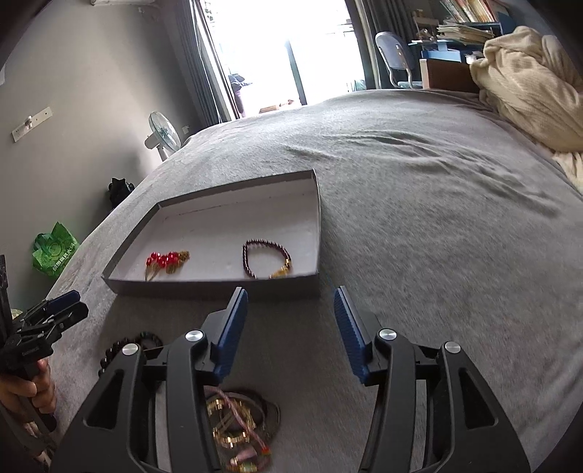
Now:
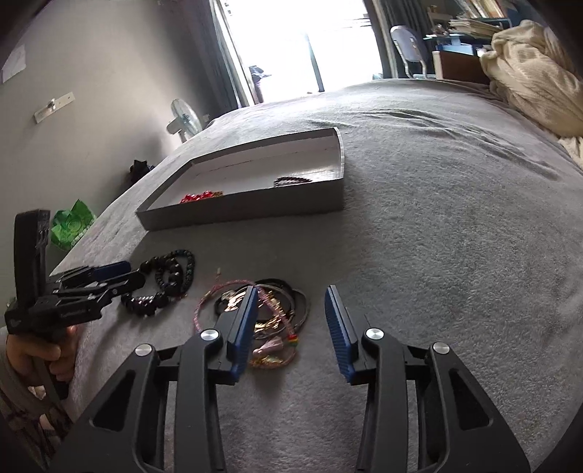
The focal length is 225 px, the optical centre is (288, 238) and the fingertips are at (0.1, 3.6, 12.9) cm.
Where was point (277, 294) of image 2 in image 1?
[248, 405]
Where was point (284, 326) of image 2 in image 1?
[255, 440]
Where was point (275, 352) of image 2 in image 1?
[249, 458]
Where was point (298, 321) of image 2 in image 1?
[270, 431]
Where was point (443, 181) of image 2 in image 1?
[438, 249]
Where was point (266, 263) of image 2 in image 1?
[238, 366]
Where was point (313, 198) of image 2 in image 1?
[287, 290]
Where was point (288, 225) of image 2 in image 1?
[259, 317]
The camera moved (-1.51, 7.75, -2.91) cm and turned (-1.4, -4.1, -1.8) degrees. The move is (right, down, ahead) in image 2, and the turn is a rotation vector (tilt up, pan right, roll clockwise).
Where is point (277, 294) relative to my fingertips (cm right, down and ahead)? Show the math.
Match in image 1: (248, 405)
Lens distortion: too large to triangulate
Estimated depth ≈ 16.2 cm
Right of the camera = (x - centre x) * depth / focal length = (277 - 288) * 16.2 / 225 = -0.8 cm
Down from the camera = (y - centre y) * depth / focal length = (294 - 238) * 16.2 / 225 = 4.0 cm
From the fingertips = (right, down, depth) - fingertips = (-0.8, 4.0, 16.2) - (0.1, 3.6, 12.9) = (-0.9, 0.4, 3.3) cm
Would closing now pinch that exact spot? no
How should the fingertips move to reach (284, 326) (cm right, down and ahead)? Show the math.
Match in image 1: (255, 440)
Lens distortion: too large to triangulate
Estimated depth ≈ 14.0 cm
Right of the camera ≈ -0.3 cm
Down from the camera ≈ 5.8 cm
From the fingertips = (right, down, depth) - fingertips = (-0.3, 5.8, 14.0) - (0.1, 3.6, 12.9) = (-0.4, 2.2, 1.1) cm
Would closing now pinch that exact spot? no
